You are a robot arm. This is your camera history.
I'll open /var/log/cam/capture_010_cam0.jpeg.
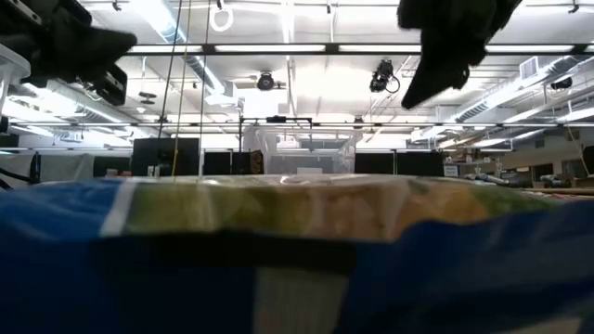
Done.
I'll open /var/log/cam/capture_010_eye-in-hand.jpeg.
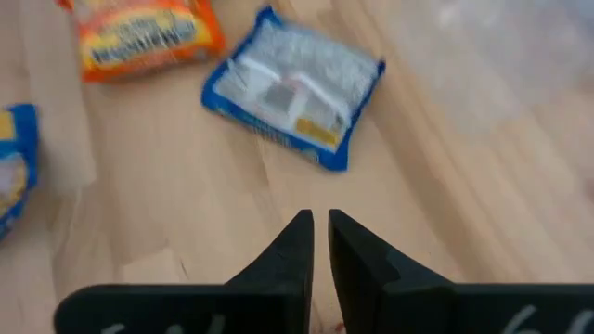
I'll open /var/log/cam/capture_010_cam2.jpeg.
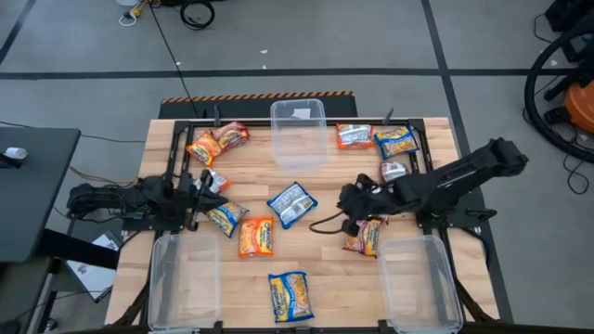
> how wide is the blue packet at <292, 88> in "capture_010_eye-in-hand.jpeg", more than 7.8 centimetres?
Yes.
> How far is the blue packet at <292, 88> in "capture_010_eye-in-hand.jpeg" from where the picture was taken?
26.0 centimetres.
